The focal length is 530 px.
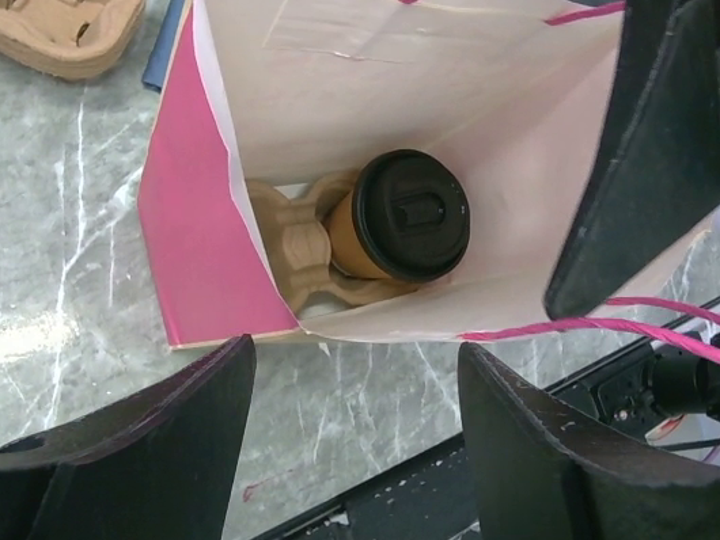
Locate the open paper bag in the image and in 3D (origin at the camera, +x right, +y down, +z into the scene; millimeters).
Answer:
(390, 53), at (15, -104, 258)

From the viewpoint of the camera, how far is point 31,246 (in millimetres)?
359

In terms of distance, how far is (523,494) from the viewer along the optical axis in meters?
0.082

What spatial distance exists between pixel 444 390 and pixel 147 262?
26.7 centimetres

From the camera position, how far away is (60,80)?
1.286 feet

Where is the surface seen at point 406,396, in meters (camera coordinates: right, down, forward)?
(0.040, 0.109, 0.450)

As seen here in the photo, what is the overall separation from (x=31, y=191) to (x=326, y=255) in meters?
0.204

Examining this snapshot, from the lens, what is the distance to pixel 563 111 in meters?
0.304

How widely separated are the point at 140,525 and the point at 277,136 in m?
0.272

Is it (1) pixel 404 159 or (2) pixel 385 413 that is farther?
(2) pixel 385 413

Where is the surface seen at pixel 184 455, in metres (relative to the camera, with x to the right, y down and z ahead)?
(-0.032, 0.034, 0.097)

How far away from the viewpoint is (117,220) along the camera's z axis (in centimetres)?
38.5

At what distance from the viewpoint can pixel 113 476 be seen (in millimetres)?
72

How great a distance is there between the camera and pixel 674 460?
6.8 cm

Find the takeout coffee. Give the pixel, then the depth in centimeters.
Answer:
(412, 219), 34.4 centimeters

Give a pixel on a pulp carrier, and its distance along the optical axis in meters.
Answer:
(290, 250), 0.386 meters

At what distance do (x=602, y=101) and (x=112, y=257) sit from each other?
12.95 inches

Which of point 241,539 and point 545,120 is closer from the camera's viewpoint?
point 545,120

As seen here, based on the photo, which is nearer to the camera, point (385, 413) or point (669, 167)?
point (669, 167)

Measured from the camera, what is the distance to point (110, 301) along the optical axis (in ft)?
1.217
